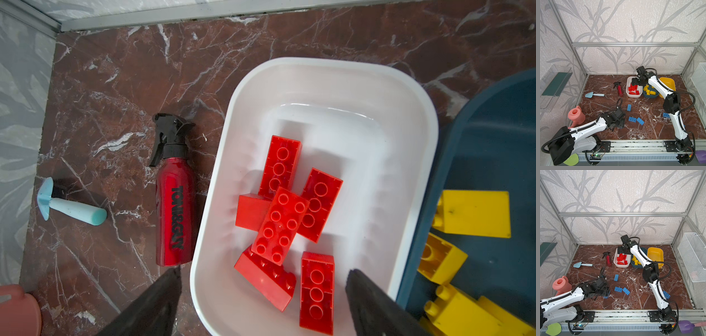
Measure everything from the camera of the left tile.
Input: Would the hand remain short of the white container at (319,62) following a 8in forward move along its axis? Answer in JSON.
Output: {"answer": false}
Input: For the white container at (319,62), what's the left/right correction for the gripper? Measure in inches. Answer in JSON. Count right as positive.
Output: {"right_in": 2.0}
